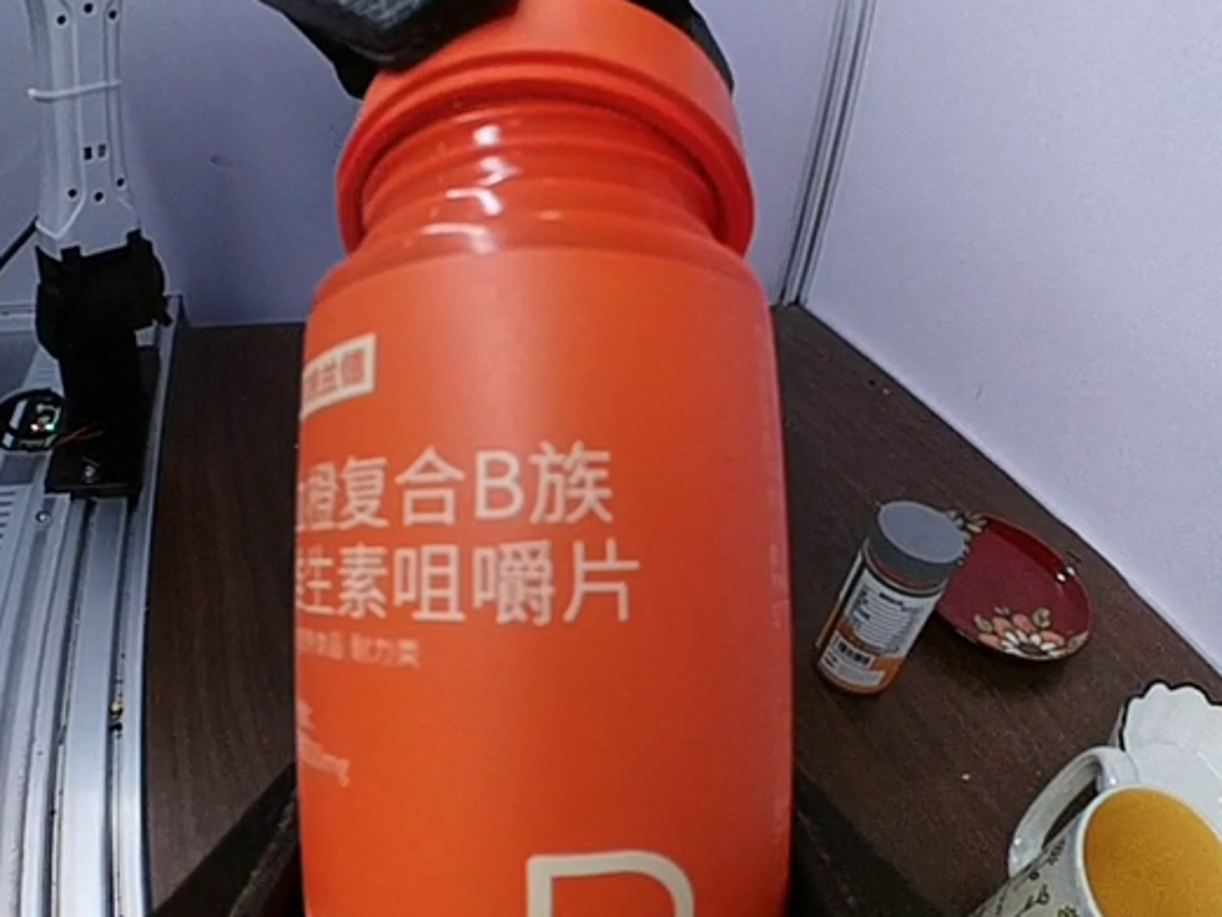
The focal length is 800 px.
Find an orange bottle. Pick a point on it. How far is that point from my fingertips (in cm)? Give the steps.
Where the fingertips would meet: pixel (542, 801), depth: about 9.2 cm
Orange bottle: pixel (542, 554), depth: about 6.0 cm
Forward = object depth - fingertip depth = 6.0 - 9.2 = -3.2 cm
Right of the fingertips: about -0.1 cm
Down from the fingertips: about -4.1 cm
Distance = sqrt(forward^2 + right^2 + down^2) = sqrt((-3.2)^2 + (-0.1)^2 + (-4.1)^2) = 5.2 cm
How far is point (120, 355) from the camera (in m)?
0.52
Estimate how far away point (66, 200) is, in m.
0.43
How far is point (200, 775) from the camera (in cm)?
32.2
